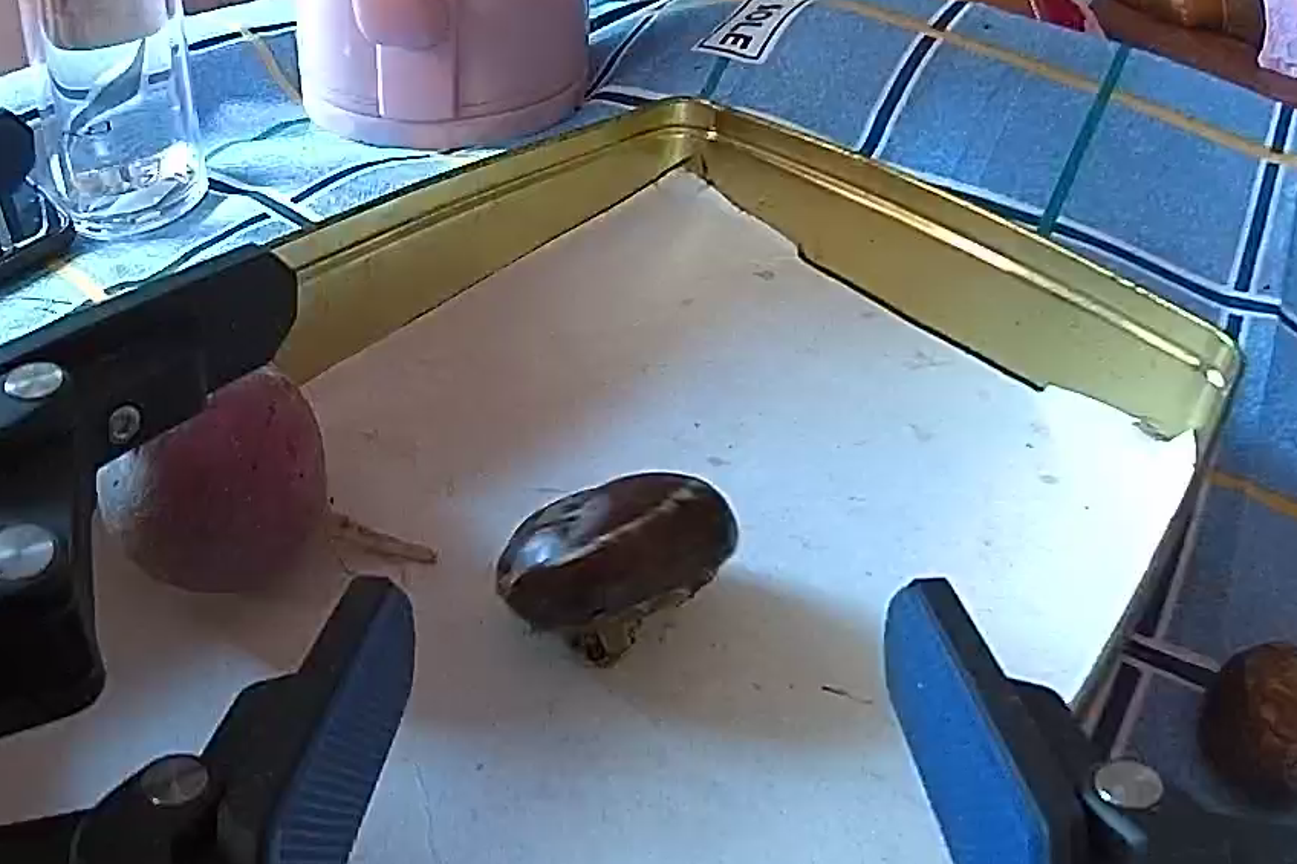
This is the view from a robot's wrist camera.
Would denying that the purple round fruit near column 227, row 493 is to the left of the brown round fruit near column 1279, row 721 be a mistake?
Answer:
Yes.
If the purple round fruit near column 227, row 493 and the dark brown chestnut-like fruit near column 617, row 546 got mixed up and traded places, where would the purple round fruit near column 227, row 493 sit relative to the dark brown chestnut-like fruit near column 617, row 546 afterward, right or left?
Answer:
Right.
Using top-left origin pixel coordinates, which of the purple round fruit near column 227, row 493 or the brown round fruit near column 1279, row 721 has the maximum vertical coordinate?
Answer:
The brown round fruit.
